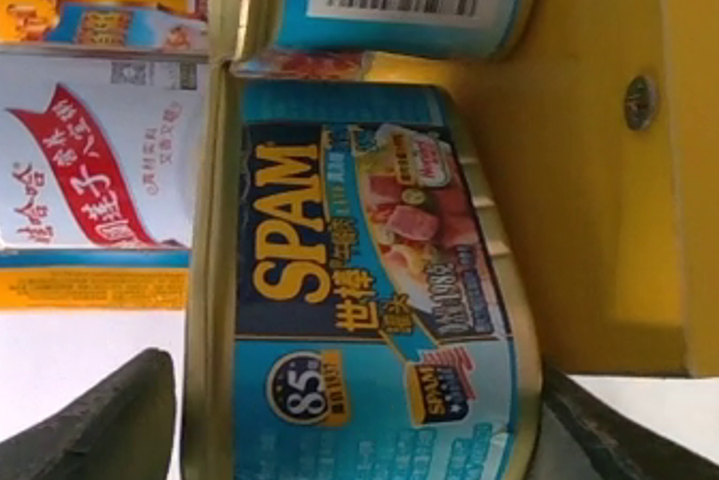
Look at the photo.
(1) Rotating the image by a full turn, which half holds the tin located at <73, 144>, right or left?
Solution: left
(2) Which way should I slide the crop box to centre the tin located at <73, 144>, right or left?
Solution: left
